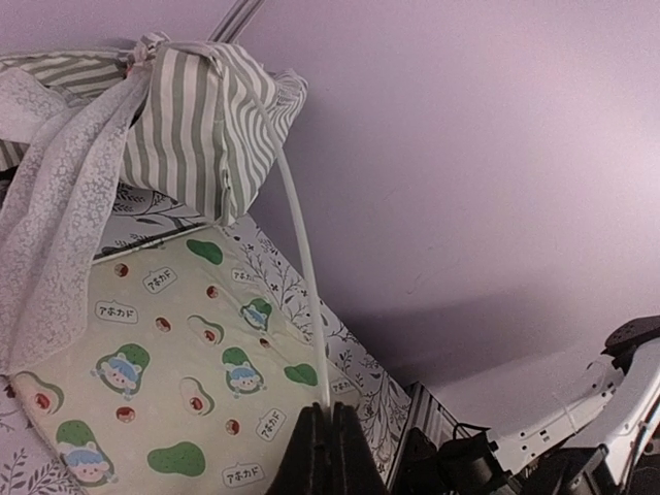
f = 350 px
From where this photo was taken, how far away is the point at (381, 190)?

0.559 meters

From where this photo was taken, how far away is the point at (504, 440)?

0.347 meters

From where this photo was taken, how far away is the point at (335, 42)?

0.517 meters

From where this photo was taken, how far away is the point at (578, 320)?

0.473 meters

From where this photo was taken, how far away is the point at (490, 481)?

0.336 meters

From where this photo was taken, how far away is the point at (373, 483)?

0.058 meters

